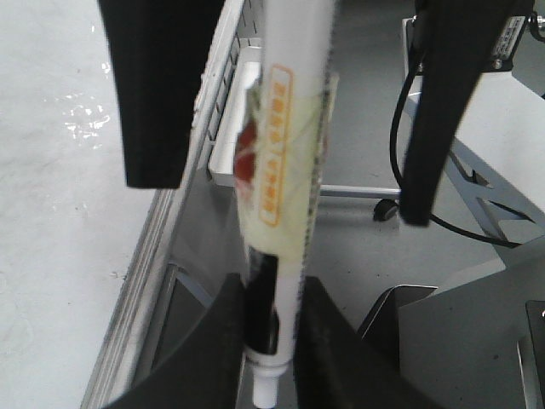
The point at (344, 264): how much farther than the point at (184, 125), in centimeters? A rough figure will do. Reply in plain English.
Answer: Estimated 106 centimetres.
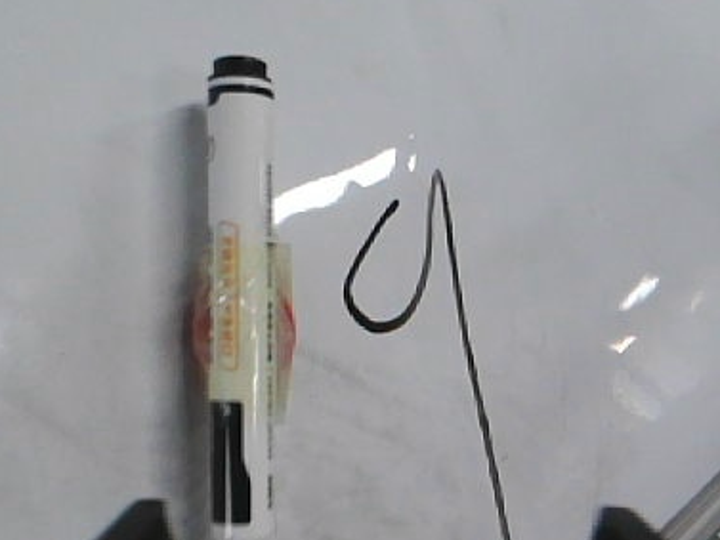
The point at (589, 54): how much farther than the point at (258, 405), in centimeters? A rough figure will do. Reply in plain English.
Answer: Estimated 13 centimetres.
